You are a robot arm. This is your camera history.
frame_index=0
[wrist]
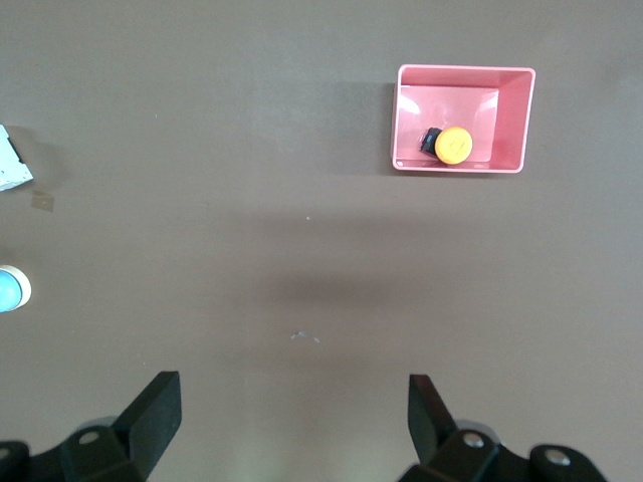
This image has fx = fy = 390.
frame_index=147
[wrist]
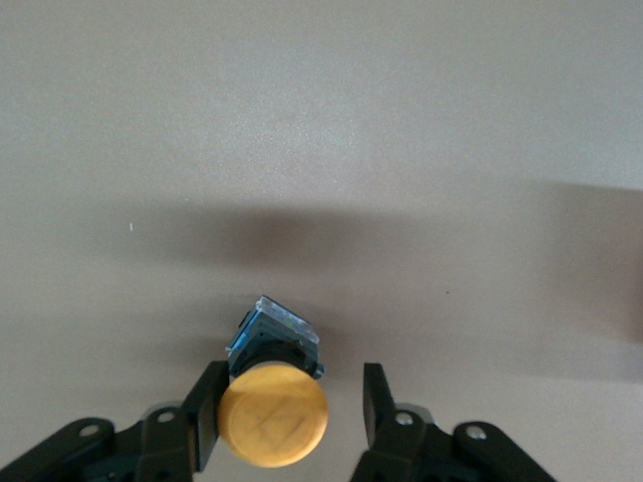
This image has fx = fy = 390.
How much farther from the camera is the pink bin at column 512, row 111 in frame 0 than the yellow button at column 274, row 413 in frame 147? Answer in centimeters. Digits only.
31.6
